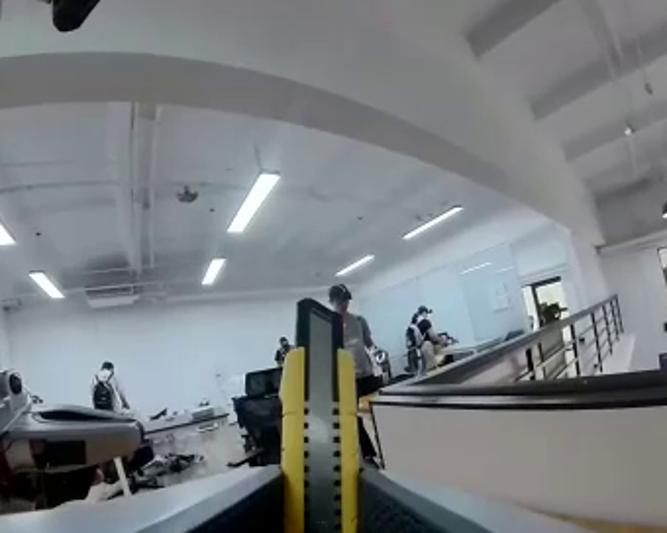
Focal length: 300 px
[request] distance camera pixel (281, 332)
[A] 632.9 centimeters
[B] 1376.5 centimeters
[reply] A
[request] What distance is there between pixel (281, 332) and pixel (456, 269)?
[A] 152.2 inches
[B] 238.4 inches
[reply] A
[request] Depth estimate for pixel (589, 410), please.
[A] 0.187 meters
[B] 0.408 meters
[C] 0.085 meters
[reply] B
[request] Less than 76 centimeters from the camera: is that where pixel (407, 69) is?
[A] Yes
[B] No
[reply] B
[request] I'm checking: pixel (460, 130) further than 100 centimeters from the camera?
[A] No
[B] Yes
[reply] B
